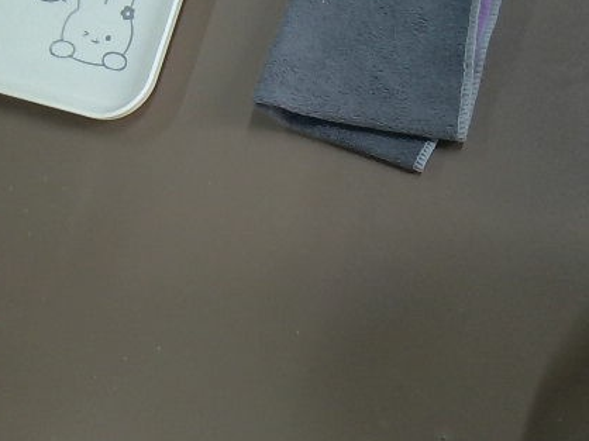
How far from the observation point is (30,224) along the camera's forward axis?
441 mm

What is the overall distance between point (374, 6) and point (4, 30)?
0.26 metres

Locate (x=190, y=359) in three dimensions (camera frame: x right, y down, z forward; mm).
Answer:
(-62, 84, 393)

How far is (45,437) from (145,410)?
0.07 m

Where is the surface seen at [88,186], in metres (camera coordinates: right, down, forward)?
(-0.132, -0.021, 0.434)

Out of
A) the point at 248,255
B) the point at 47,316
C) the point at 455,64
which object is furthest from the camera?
the point at 47,316

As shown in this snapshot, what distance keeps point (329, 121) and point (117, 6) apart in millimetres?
171

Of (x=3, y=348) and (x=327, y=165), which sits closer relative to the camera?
(x=327, y=165)

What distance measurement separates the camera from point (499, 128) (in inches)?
14.38

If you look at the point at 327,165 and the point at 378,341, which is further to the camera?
the point at 327,165

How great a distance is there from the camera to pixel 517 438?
333 mm

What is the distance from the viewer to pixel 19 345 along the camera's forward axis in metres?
0.43

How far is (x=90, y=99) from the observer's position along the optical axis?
0.44 m

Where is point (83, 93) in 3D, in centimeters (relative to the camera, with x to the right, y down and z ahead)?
(-13.7, -8.3, 44.6)

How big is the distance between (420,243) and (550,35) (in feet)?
0.45

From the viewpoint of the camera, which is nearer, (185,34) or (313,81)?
(313,81)

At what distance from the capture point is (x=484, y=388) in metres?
0.34

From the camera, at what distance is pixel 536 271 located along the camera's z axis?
34.6 cm

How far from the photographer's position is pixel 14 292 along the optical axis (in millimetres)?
435

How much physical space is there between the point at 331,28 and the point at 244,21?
6.2 cm

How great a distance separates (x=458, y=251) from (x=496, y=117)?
8.0 cm

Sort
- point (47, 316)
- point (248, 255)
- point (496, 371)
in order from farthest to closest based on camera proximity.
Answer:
point (47, 316)
point (248, 255)
point (496, 371)

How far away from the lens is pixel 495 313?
0.35 metres
